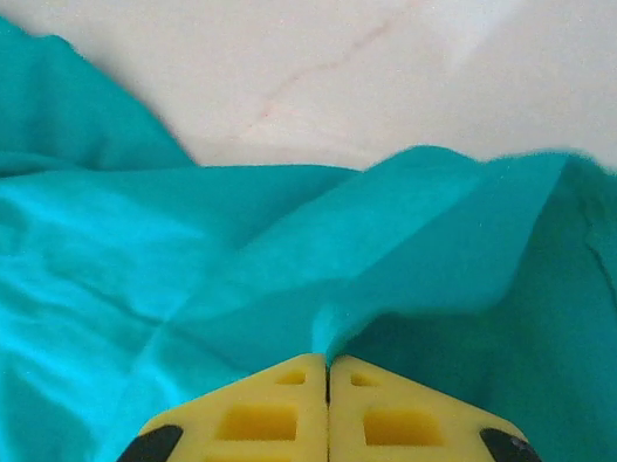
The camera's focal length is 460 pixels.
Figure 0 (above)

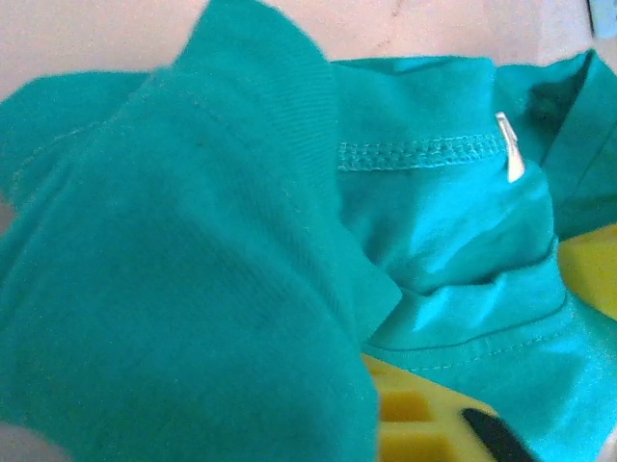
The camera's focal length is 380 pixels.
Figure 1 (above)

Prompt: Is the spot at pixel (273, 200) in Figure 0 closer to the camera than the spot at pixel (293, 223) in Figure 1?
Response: no

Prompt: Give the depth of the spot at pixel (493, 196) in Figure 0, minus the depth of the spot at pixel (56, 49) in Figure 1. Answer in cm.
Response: 7.5

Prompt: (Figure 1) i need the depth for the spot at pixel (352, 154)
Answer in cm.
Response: 10.4

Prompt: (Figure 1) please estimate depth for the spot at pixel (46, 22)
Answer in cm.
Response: 6.9

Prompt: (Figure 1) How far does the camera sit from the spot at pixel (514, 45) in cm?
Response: 23.4

